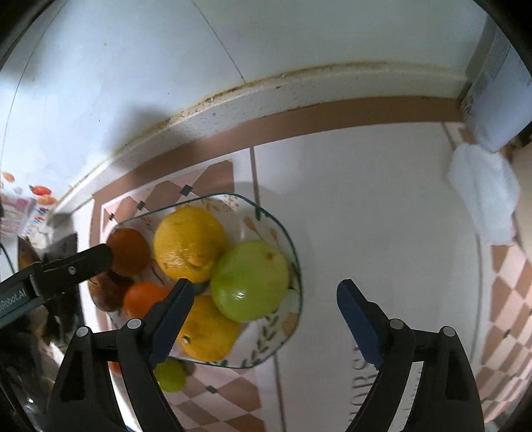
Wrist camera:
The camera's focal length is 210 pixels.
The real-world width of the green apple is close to 5.1 centimeters.
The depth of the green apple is 12.3 centimeters.
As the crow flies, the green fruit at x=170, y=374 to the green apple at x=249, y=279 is 16.1 centimeters.
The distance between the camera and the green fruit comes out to 16.0 centimeters.
